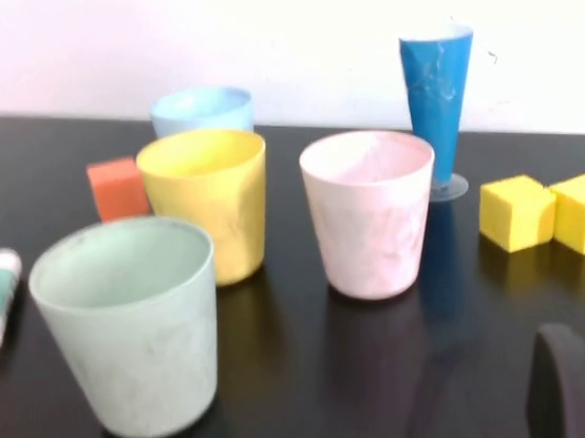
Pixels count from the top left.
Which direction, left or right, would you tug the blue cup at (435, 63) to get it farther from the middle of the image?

Right

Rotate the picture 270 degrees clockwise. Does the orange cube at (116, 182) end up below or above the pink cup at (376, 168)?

Below

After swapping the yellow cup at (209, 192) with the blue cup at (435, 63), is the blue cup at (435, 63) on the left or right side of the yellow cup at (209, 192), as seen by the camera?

Left

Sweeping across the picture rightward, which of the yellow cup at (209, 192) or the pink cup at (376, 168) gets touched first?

The yellow cup

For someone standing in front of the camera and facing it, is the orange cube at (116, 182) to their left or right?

Right

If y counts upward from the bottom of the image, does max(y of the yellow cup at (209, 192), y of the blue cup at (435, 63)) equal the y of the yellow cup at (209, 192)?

No

